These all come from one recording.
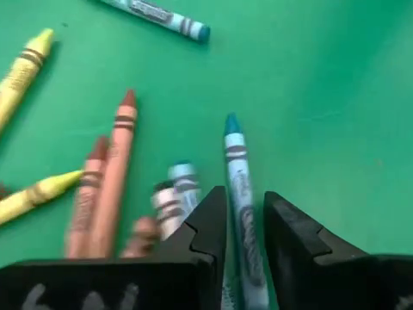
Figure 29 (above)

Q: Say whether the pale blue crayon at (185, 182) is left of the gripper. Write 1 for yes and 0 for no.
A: 1
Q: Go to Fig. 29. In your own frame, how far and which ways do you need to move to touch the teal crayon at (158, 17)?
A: left 42 millimetres, up 73 millimetres, forward 67 millimetres
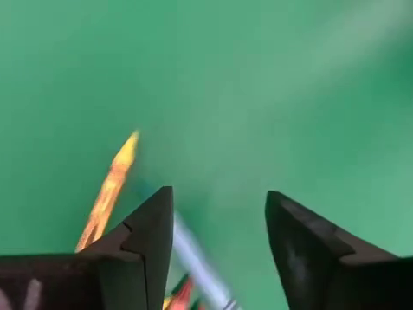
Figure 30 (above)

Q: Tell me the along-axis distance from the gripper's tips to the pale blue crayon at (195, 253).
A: 57 millimetres
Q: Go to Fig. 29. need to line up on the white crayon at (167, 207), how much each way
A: left 30 millimetres, down 0 millimetres
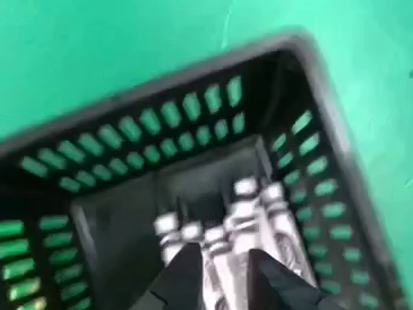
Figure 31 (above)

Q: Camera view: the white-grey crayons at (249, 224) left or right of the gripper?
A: right
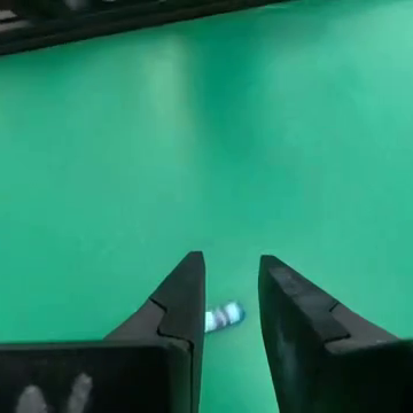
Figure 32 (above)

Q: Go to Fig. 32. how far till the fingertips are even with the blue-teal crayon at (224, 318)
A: 48 millimetres
